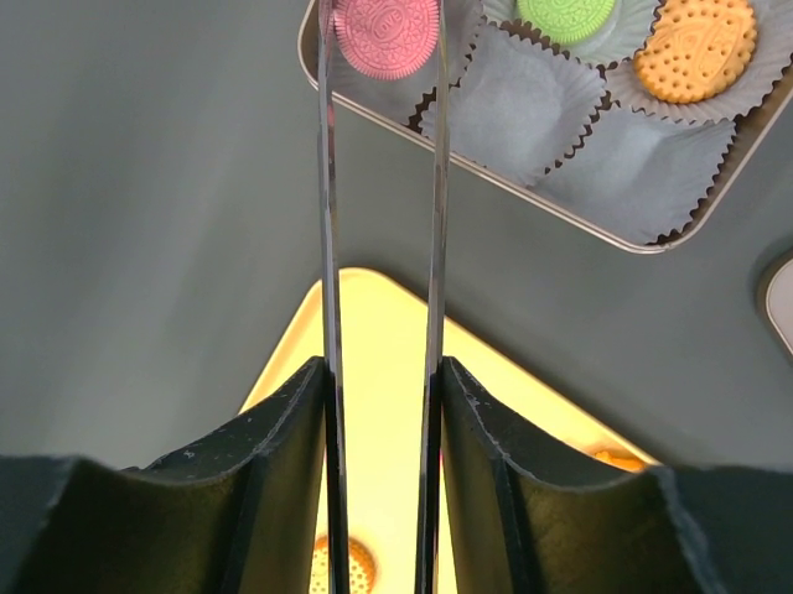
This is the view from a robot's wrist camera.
Q1. Which of the pink cookie near (405, 21) or the round orange cookie near (700, 46) would come nearer the other if slid leftward in the camera's view?
A1. the round orange cookie

Q2. Were the wrist camera rolled upside down about its lens axis, would the pink cookie near (405, 21) show up to the left or right of the round orange cookie near (700, 46)?
A2. right

Q3. Say the tray near (752, 126) is blown leftward. Does it drift toward the edge or the middle of the image?
A3. the middle

